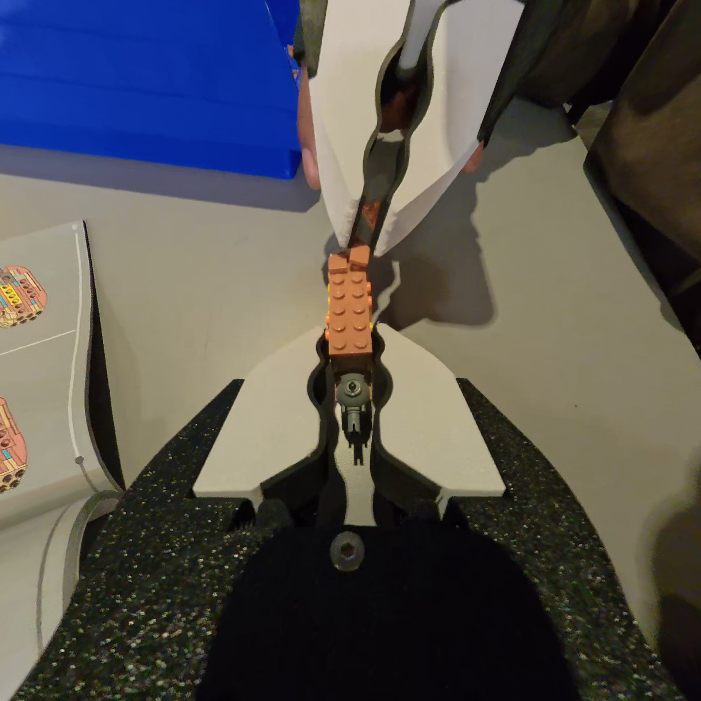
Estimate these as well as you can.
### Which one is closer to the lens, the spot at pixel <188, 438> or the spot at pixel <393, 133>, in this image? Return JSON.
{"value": "spot at pixel <188, 438>"}

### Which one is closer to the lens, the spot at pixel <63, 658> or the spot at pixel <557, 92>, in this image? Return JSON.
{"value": "spot at pixel <63, 658>"}

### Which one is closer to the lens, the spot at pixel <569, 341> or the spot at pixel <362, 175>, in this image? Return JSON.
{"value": "spot at pixel <362, 175>"}

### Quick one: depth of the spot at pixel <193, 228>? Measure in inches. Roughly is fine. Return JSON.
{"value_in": 8}

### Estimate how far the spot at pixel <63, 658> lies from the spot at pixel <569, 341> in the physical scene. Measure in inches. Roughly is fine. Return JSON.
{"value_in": 9}

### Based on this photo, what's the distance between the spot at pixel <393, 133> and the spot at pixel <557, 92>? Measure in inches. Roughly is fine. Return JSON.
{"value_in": 6}

